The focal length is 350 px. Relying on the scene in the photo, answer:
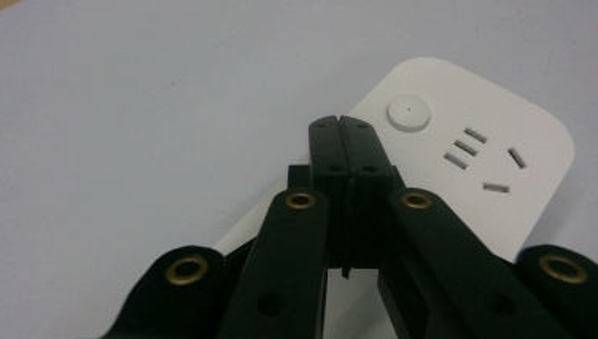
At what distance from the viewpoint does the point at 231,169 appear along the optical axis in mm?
153

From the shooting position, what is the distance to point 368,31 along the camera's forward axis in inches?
7.36

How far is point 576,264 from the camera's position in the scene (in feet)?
0.19

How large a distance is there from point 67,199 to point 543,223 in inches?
7.72

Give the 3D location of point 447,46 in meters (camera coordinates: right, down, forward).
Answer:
(0.078, -0.064, 0.176)

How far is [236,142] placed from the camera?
160 millimetres

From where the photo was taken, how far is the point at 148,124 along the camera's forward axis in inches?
6.70

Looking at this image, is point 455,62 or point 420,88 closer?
point 420,88

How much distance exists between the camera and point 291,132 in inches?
6.27

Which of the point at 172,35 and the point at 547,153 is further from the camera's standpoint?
the point at 172,35

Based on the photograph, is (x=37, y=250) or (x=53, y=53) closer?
(x=37, y=250)

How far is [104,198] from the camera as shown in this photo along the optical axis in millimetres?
153

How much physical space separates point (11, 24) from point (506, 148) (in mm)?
284

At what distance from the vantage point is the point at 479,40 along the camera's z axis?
17.6 centimetres

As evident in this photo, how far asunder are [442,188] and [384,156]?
3.0cm

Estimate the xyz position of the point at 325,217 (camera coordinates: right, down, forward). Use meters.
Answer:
(0.006, 0.010, 0.071)

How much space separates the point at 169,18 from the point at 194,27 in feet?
0.07

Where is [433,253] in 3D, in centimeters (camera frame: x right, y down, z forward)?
(2.4, 1.5, 6.1)

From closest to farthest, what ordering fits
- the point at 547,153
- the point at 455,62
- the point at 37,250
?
the point at 547,153 → the point at 37,250 → the point at 455,62

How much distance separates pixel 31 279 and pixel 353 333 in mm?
125

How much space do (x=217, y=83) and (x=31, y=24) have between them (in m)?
0.14

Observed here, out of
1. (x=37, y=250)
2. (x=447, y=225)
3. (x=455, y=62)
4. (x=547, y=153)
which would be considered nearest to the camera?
(x=447, y=225)

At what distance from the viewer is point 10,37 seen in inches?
8.47
